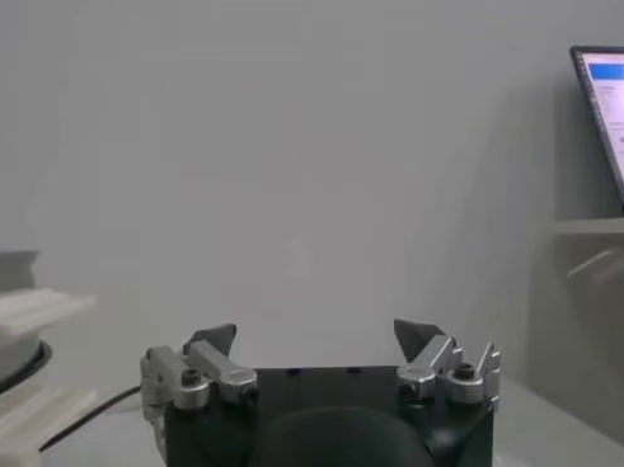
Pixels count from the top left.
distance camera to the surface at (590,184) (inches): 26
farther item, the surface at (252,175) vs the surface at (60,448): surface at (252,175)
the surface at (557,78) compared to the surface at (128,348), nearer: surface at (128,348)
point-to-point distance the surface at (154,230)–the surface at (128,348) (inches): 6
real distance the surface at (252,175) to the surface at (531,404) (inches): 18
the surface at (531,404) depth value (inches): 20
